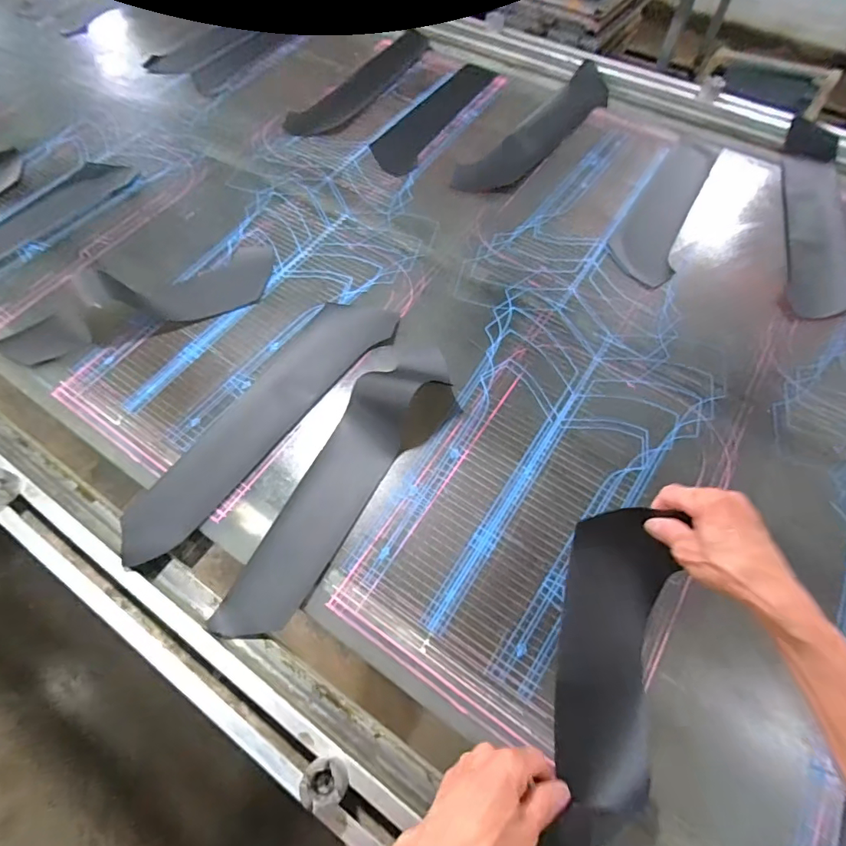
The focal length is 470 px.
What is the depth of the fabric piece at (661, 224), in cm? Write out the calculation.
Edge pixels: (688, 143), (636, 282)
True size ≈ 27.0 cm
Size in the image = √((688 - 636)² + (282 - 143)²) = 148 px
Distance from the camera = focal length × true size / size in the image = 470 × 27.0 / 148 = 85.7 cm
